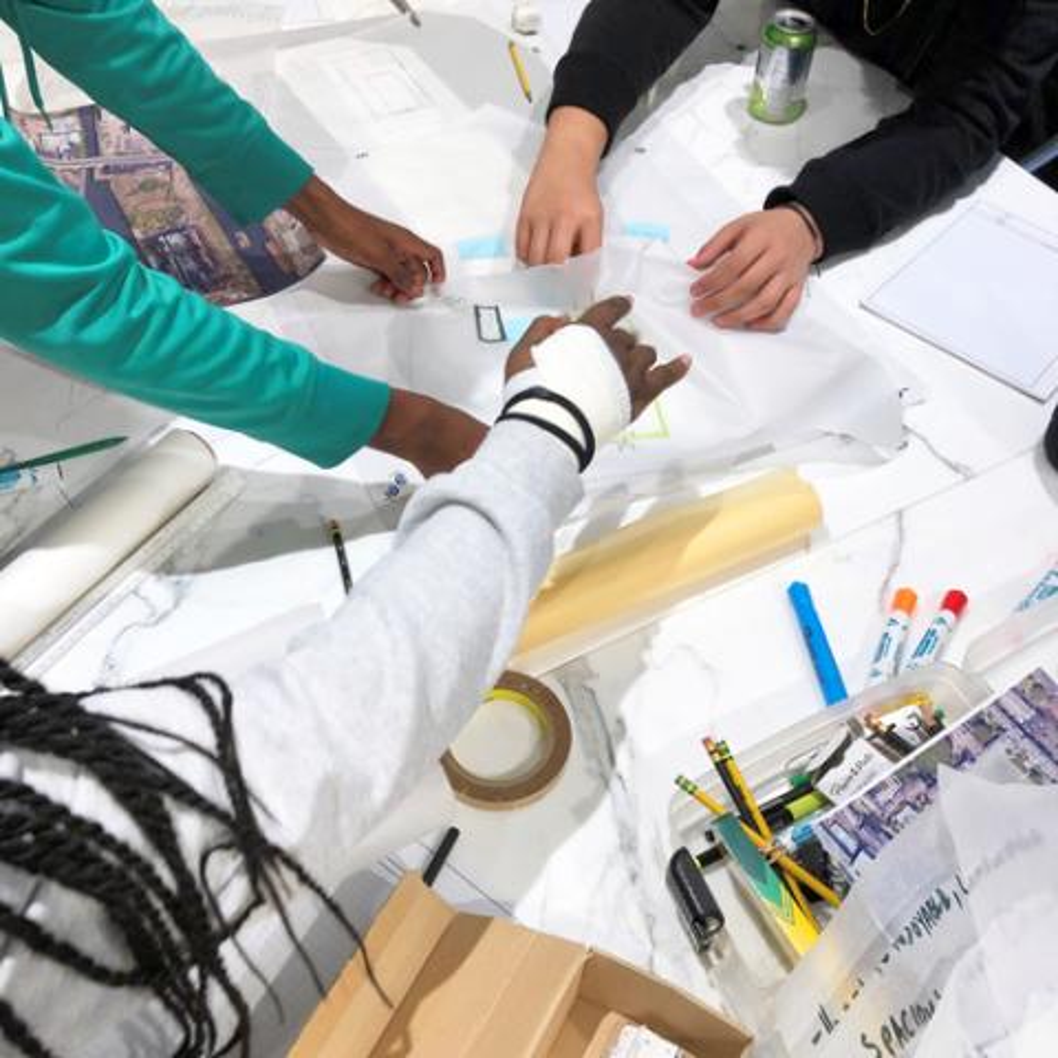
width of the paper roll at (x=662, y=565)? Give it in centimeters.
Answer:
That'd be about 8.0 centimeters.
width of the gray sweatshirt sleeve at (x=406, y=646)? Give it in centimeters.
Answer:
That'd be about 11.3 centimeters.
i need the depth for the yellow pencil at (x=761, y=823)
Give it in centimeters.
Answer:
It's roughly 123.6 centimeters from the lens.
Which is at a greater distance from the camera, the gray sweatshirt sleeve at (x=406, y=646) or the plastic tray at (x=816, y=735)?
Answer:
the plastic tray
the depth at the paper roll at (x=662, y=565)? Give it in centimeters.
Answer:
Somewhere near 136.9 centimeters.
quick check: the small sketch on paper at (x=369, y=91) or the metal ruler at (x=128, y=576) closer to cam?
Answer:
It's the metal ruler.
